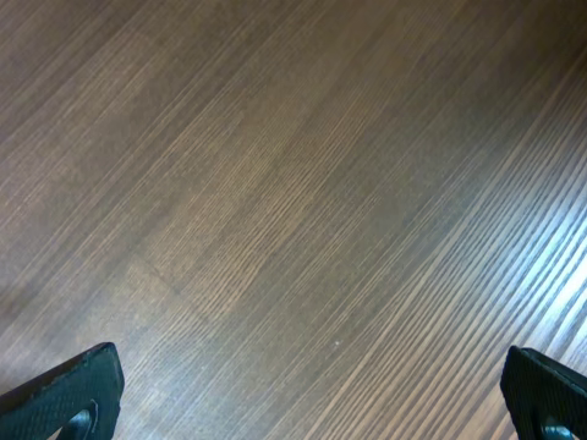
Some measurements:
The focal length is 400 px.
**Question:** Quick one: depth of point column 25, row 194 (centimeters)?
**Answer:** 39.1

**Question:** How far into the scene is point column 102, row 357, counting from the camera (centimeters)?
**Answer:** 8.8

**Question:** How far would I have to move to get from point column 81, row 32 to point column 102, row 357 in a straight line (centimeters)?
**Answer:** 42.2

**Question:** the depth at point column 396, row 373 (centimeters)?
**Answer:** 34.4

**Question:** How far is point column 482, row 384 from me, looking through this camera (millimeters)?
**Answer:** 337

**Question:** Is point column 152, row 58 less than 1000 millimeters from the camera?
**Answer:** Yes

